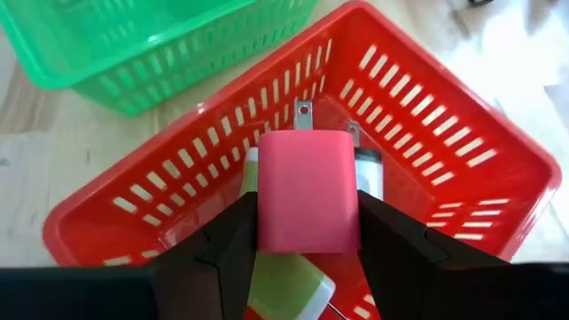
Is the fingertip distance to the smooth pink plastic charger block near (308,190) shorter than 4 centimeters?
yes
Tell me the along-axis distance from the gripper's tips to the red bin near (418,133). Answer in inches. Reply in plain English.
The gripper's remaining advance to be level with the red bin near (418,133) is 1.8 inches.
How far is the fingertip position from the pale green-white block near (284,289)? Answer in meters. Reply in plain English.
From the end effector fingertips to the pale green-white block near (284,289) it is 0.032 meters.
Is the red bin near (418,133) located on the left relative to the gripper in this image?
no
